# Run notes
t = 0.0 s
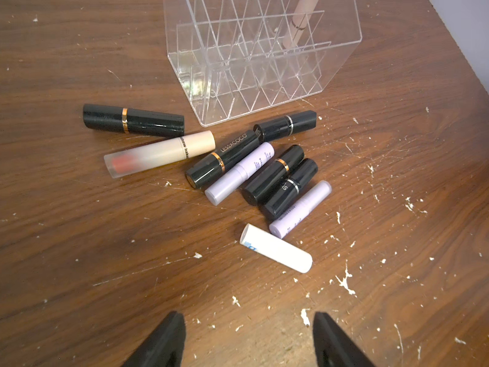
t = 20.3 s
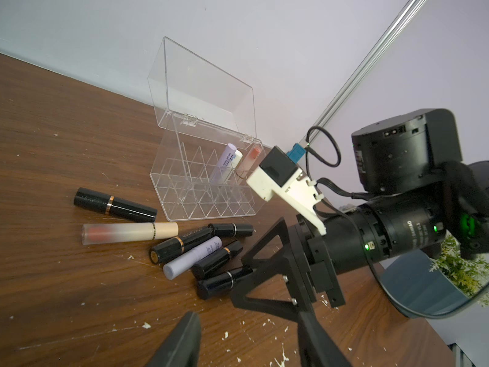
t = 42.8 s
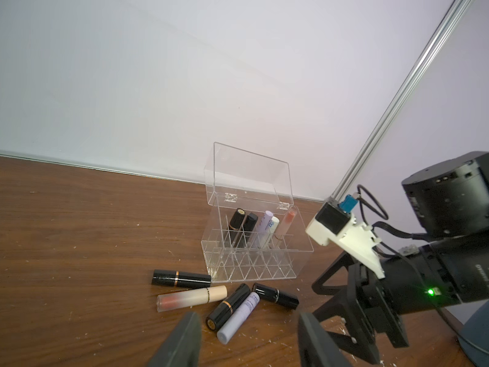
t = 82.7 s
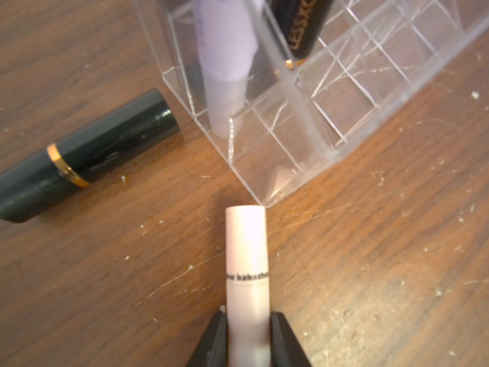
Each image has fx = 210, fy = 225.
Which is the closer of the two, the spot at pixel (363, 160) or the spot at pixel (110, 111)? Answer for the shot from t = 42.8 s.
The spot at pixel (110, 111).

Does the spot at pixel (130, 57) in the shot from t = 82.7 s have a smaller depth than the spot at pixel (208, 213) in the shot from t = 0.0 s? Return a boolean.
True

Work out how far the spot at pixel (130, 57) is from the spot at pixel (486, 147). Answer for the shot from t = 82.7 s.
Around 22.7 cm.

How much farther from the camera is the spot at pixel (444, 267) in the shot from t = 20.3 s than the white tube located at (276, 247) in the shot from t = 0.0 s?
20.0 cm.

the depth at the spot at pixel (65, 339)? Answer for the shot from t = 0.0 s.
Around 13.4 cm.

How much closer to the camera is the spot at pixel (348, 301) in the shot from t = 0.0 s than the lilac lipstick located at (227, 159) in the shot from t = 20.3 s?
16.5 cm.

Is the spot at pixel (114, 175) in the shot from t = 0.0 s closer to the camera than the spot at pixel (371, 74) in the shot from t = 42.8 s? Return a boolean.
True

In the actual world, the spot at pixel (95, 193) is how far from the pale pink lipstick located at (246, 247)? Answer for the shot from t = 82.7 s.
Around 8.0 cm.

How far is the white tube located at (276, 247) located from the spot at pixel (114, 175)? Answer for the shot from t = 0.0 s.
Around 15.0 cm.

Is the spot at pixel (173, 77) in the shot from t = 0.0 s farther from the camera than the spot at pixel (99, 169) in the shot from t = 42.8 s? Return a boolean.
False

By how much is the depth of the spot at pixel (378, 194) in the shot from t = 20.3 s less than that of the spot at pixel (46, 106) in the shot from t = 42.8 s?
21.3 cm.

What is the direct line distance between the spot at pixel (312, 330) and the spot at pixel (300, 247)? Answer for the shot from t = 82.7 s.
Around 3.7 cm.

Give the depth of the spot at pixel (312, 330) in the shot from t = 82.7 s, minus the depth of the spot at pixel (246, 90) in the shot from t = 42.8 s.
-43.3 cm.

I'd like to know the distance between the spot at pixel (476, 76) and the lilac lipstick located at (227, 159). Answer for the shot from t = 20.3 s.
Around 66.3 cm.

